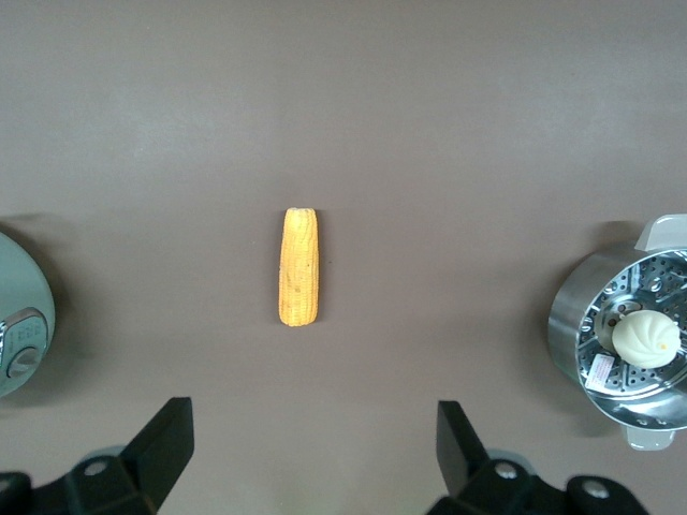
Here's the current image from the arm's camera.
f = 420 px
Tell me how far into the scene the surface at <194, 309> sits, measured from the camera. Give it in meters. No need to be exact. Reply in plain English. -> Roughly 0.58 m from the viewpoint.
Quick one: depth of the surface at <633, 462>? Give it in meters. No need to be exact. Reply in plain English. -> Roughly 0.62 m.
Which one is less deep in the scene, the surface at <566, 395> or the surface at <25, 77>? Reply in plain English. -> That would be the surface at <25, 77>.
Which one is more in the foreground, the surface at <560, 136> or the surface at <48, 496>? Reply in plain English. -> The surface at <48, 496>, I think.
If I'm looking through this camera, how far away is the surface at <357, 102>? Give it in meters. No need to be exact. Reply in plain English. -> 0.53 m from the camera.
